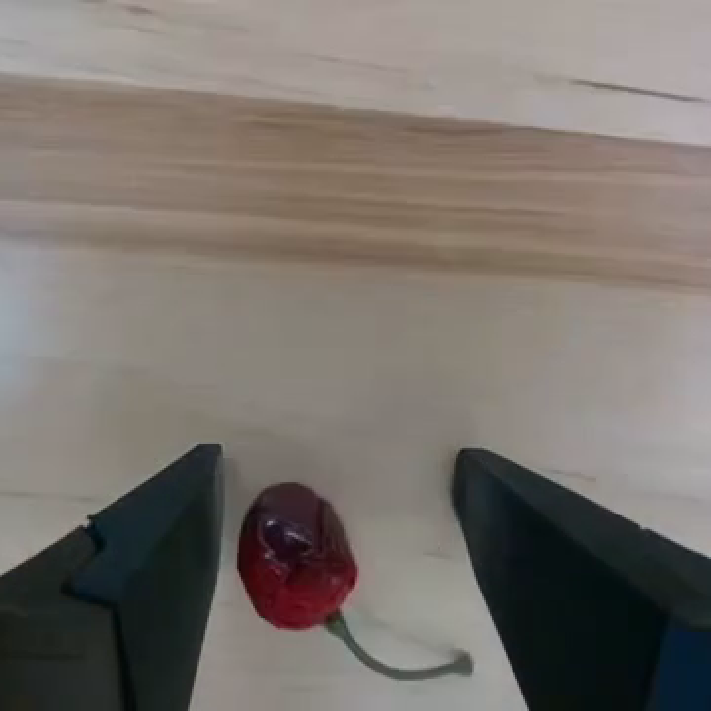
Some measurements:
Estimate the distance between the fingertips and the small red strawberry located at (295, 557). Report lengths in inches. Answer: roughly 0.6 in
